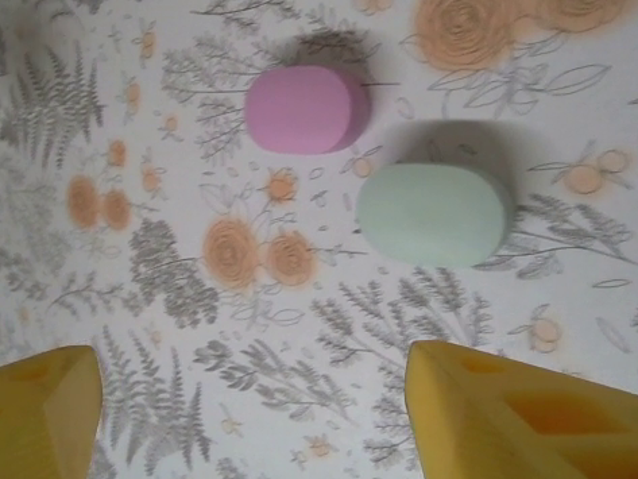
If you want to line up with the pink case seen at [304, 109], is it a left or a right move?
right
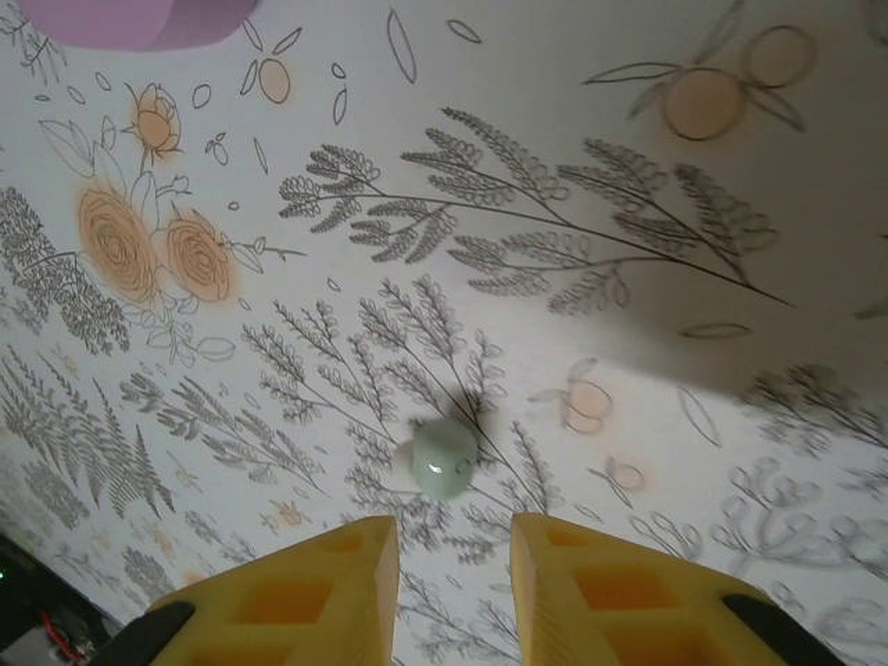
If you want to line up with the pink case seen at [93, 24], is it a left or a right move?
left
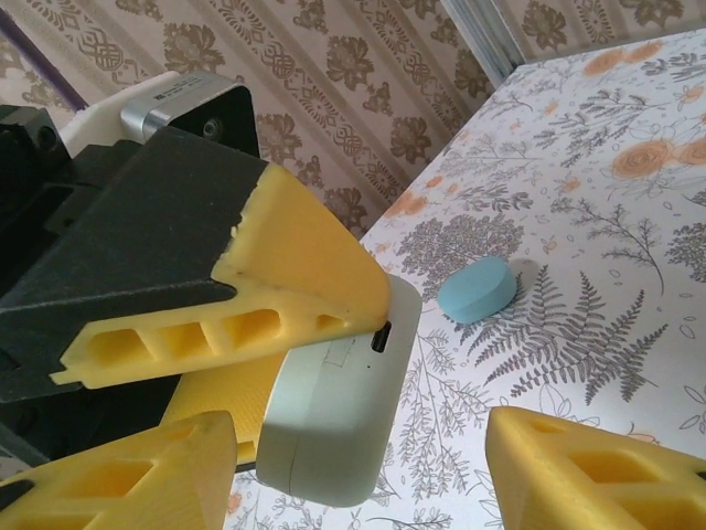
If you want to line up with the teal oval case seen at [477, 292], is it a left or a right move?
right
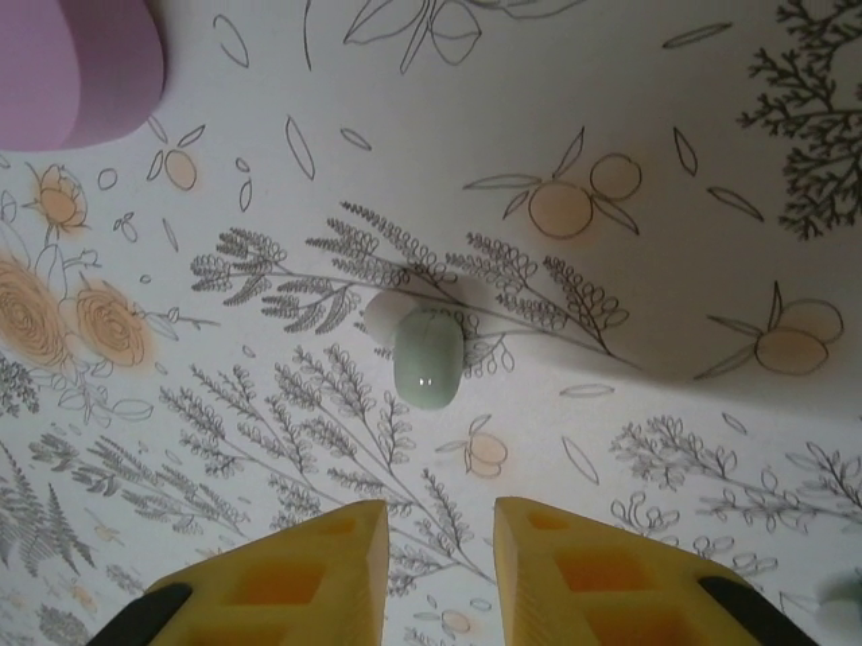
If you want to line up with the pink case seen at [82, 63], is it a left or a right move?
left
